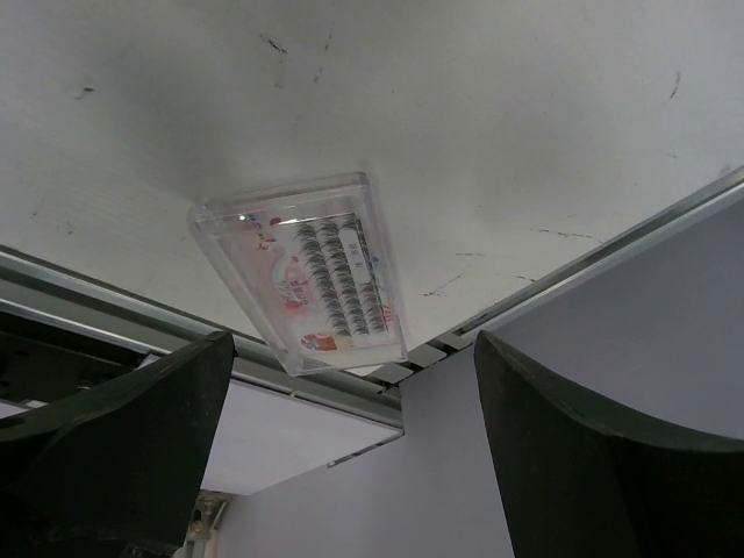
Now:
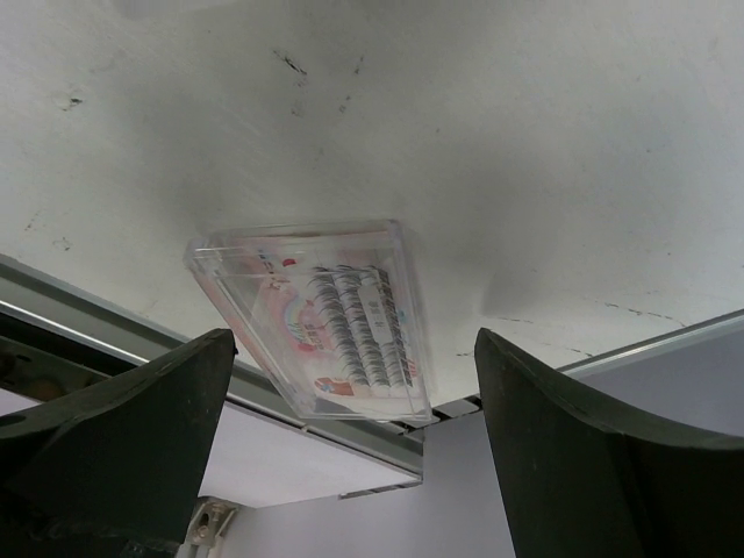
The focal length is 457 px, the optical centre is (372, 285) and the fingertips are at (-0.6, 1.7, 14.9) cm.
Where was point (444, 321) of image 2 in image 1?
[411, 261]
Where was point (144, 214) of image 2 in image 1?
[147, 189]
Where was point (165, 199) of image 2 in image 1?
[166, 172]
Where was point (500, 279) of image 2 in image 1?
[453, 217]
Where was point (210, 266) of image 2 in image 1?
[209, 230]
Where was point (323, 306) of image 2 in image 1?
[307, 260]
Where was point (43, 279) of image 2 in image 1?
[37, 272]
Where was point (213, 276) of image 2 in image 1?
[211, 239]
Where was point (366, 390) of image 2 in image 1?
[348, 341]
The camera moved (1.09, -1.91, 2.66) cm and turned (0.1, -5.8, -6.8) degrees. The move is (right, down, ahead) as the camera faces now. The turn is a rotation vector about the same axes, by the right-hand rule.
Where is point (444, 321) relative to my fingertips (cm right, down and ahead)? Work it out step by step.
Same point in image 1: (411, 261)
Lens distortion: small
With the camera's turn undone = (411, 261) rotated by (-0.1, 5.8, 6.8) degrees = (461, 269)
Parallax in y = 269 − 321 = -52 px
Pixels from centre = 269 − 285 = -16 px
Depth = (focal length × move down − pixels from centre × move ahead) ÷ parallax = (457 × (-1.91) − (-16) × 2.66) ÷ (-52) = (-872.87 − (-42.56)) ÷ (-52) = -830.31 ÷ (-52) = 16.0 cm
Right of the camera = (x − centre x) × depth ÷ focal length = (444 − 372) × 16.0 ÷ 457 = 2.5 cm
Down from the camera = (y − centre y) × depth ÷ focal length = (321 − 285) × 16.0 ÷ 457 = 1.3 cm
From the fingertips = (right, down, depth) − fingertips = (2.5, 1.3, 16.0) − (-0.6, 1.7, 14.9) = (3.1, -0.4, 1.1) cm
Would the fingertips close on that exact spot? maybe
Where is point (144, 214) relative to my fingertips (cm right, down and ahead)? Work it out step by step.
Same point in image 1: (147, 189)
Lens distortion: small
With the camera's turn undone = (147, 189) rotated by (-0.1, 5.8, 6.8) degrees = (214, 172)
Parallax in x = 214 − 144 = 70 px
Pixels from centre = 214 − 372 = -158 px
Depth = (focal length × move right − pixels from centre × move ahead) ÷ parallax = (457 × 1.09 − (-158) × 2.66) ÷ 70 = (498.13 − (-420.28)) ÷ 70 = 918.41 ÷ 70 = 13.1 cm
Right of the camera = (x − centre x) × depth ÷ focal length = (144 − 372) × 13.1 ÷ 457 = -6.5 cm
Down from the camera = (y − centre y) × depth ÷ focal length = (214 − 285) × 13.1 ÷ 457 = -2.0 cm
From the fingertips = (right, down, depth) − fingertips = (-6.5, -2.0, 13.1) − (-0.6, 1.7, 14.9) = (-5.9, -3.7, -1.8) cm
Would the fingertips close on that exact spot? no
